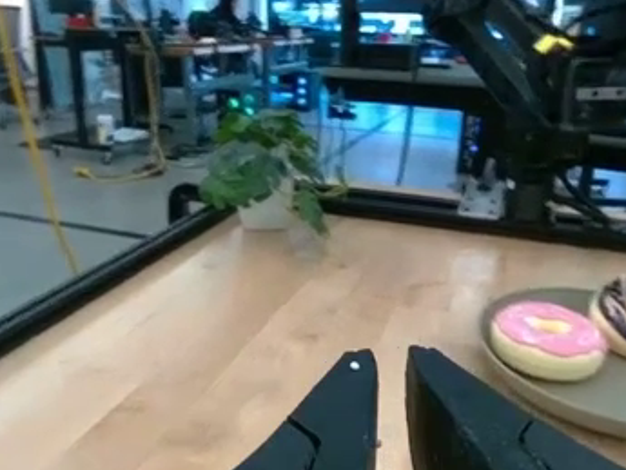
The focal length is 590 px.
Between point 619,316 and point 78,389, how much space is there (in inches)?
15.91

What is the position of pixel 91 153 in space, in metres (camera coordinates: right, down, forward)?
(-1.650, -0.606, 4.458)

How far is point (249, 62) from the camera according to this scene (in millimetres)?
4657

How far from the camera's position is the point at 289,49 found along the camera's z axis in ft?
15.530

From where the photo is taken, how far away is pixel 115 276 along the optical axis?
1.851 feet

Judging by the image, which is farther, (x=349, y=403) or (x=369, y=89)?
(x=369, y=89)

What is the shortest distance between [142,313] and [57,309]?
0.226 feet

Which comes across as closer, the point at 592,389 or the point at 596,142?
the point at 592,389

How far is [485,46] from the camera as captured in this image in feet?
2.395

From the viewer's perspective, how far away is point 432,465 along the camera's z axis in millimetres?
85

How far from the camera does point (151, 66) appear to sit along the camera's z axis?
4.164m

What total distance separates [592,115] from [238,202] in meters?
0.373

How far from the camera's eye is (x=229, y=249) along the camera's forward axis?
66.1cm

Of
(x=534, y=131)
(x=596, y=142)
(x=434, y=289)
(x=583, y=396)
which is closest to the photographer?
(x=583, y=396)

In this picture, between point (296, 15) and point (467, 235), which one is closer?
point (467, 235)

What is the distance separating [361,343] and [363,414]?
0.400 meters

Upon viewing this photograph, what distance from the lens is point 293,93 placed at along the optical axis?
4800 mm

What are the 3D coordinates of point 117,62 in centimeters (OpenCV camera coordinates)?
(-139.3, -122.5, 427.1)

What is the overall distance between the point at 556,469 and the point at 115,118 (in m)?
4.773

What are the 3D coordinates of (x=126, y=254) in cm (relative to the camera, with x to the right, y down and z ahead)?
(-18.7, 2.0, 59.4)

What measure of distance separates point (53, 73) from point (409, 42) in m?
3.914

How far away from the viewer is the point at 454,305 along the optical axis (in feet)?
1.762

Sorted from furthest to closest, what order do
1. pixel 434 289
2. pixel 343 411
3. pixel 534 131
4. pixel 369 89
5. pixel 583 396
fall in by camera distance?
pixel 369 89 → pixel 534 131 → pixel 434 289 → pixel 583 396 → pixel 343 411
